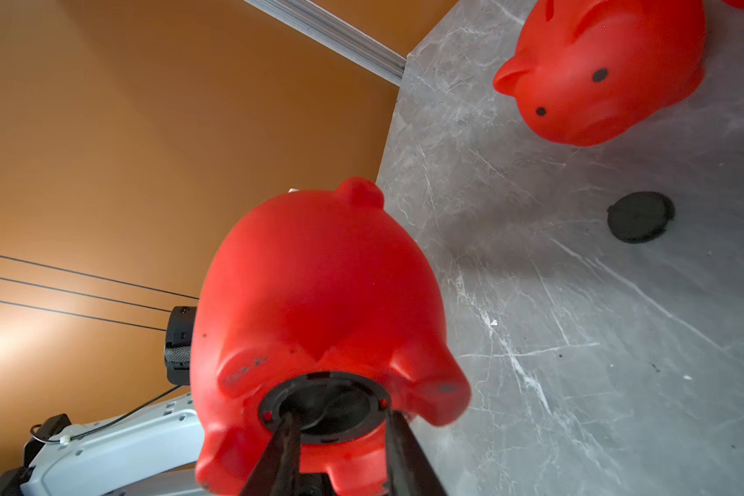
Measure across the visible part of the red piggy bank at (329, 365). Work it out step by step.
True size: about 10.9 cm
Edges: (320, 191), (336, 491)
Size in the image = sqrt((336 - 320)^2 + (491 - 191)^2) = 300 px
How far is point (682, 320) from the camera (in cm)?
18.0
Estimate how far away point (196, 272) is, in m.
0.626
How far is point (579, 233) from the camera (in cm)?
24.7
